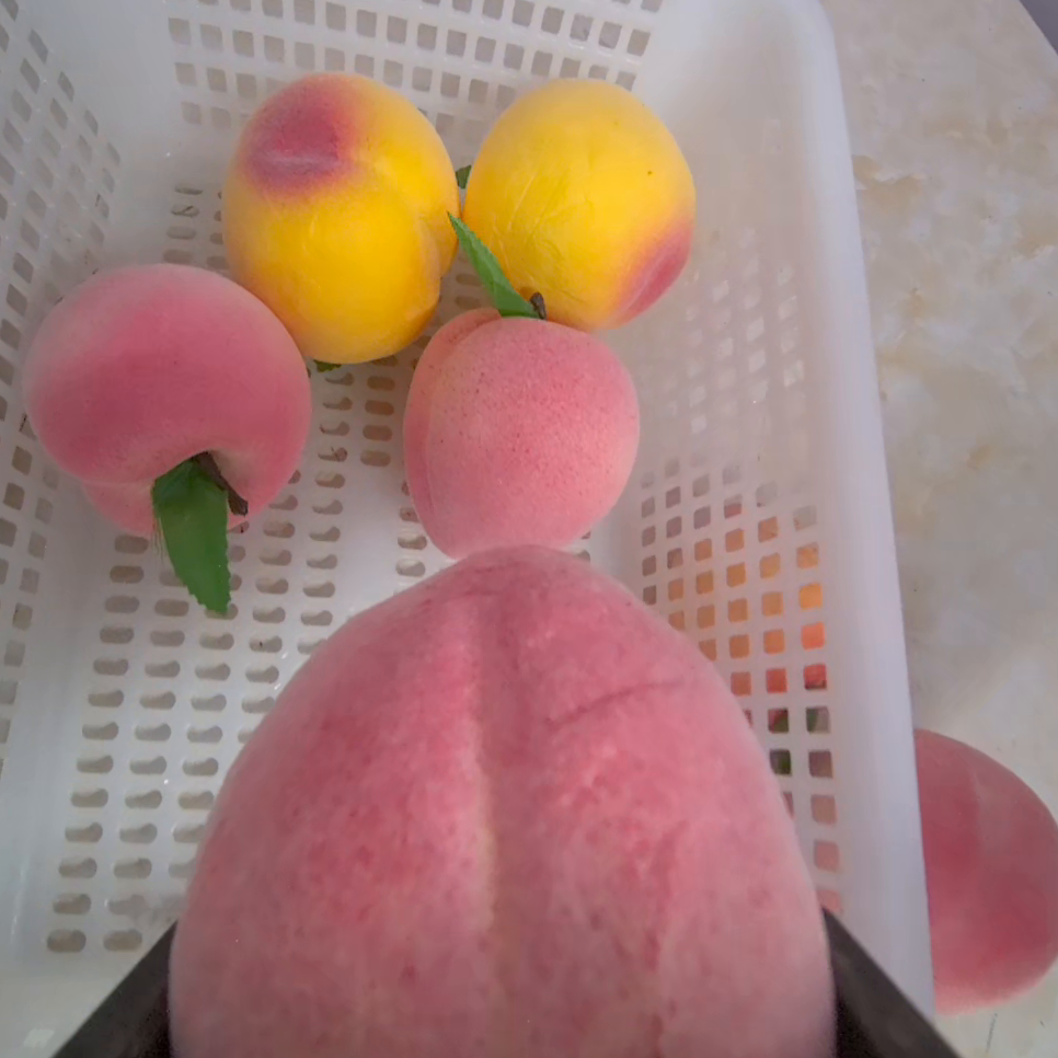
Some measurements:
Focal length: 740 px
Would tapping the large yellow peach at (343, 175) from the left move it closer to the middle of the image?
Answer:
yes
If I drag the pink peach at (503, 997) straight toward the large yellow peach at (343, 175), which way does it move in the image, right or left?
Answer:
left
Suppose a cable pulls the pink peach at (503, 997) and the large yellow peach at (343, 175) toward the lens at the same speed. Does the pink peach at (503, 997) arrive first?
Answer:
yes
